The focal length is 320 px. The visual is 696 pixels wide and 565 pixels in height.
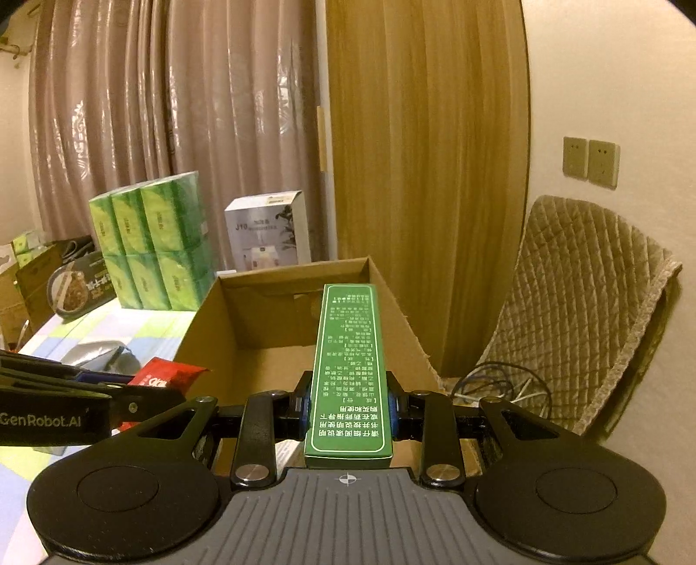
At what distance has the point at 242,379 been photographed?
16.62 inches

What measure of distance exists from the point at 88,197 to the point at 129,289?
1311mm

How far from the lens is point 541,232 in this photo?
24.26 inches

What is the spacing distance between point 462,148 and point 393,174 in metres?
0.18

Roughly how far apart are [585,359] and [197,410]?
62.6cm

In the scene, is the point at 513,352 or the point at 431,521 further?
the point at 513,352

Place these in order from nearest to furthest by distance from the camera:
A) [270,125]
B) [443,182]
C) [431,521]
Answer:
[431,521]
[443,182]
[270,125]

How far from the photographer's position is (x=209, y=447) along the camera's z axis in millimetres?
71

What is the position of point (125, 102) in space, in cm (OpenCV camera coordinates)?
(-108.1, -97.4, 110.5)

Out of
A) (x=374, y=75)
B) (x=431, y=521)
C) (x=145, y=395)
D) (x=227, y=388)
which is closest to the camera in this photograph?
(x=431, y=521)

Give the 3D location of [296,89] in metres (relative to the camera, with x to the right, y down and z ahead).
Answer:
(-0.221, -0.947, 1.227)

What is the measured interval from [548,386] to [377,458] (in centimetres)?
65.6

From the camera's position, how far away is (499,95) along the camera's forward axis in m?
0.61

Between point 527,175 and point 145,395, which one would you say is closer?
point 145,395

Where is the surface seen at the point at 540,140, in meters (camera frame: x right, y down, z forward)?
(0.476, -0.393, 0.625)

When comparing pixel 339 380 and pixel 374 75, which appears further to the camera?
pixel 374 75

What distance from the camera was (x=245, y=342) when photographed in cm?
47.3

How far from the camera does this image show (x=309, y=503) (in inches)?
1.94

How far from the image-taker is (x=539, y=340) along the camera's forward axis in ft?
2.06

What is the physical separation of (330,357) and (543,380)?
65.4 cm

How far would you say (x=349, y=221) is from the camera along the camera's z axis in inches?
29.04

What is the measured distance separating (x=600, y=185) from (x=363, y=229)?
54.2cm

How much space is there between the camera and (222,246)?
1.45 metres
